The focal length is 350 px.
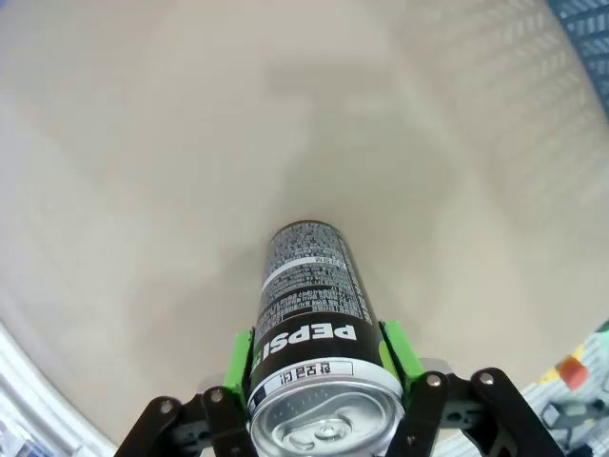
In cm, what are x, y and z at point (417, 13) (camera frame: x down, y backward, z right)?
(-14.4, -18.6, 7.3)

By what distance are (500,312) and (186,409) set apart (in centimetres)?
24.7

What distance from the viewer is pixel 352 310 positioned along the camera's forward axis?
0.408 feet

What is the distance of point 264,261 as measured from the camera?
23.2 cm

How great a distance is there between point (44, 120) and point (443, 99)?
0.950 ft

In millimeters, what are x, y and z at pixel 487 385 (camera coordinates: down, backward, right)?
(46, -89, 56)

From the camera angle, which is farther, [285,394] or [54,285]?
[54,285]

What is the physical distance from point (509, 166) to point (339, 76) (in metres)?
0.134

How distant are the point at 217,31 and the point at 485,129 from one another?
0.619ft

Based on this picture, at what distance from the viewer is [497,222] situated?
22.5 cm

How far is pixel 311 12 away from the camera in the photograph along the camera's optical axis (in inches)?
7.36

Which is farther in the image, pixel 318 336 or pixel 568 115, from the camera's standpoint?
pixel 568 115

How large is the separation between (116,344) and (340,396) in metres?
0.237

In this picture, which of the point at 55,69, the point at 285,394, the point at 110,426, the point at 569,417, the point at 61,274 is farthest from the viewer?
the point at 569,417

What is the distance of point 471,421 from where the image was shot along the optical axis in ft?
0.291

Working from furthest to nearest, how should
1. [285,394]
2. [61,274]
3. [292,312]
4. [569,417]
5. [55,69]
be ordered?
[569,417]
[61,274]
[55,69]
[292,312]
[285,394]

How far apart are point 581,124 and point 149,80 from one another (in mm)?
323

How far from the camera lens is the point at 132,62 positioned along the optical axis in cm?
19.3

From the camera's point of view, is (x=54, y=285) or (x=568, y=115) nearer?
(x=568, y=115)

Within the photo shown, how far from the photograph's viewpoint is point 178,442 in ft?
0.284

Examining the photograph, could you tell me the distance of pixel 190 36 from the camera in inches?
7.48

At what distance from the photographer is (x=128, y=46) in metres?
0.189

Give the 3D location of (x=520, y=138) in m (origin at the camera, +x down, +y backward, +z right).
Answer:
(-0.068, -0.207, 0.153)
